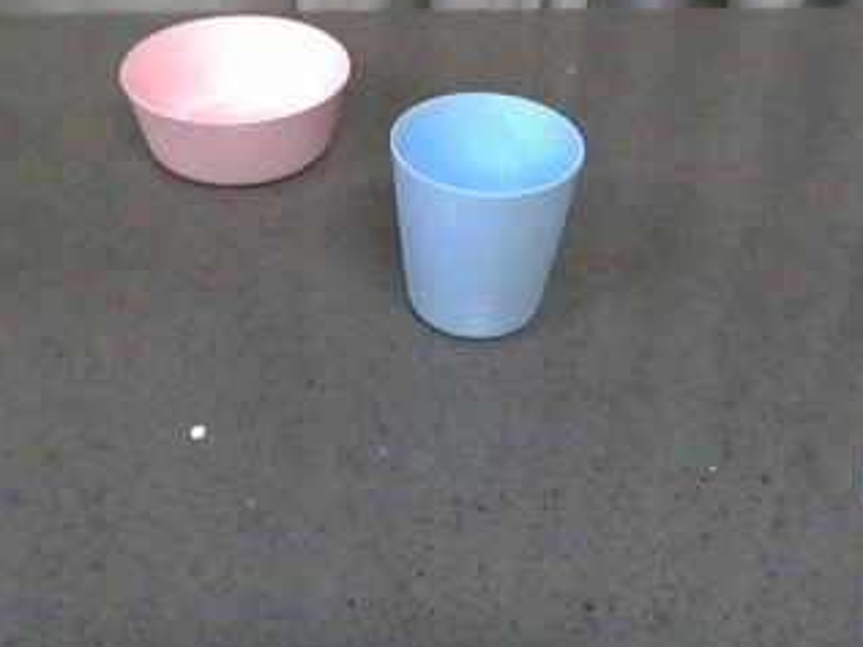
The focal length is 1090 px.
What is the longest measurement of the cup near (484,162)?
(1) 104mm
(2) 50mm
1

